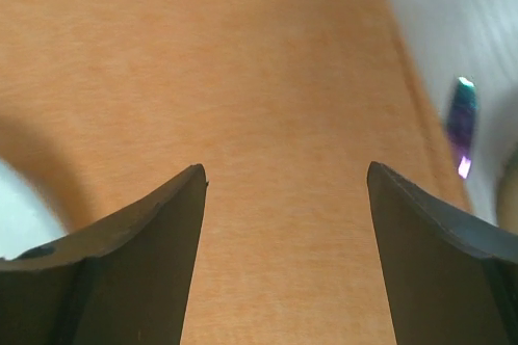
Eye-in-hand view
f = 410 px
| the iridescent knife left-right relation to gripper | right |
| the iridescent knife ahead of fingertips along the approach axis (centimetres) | 6.5 |
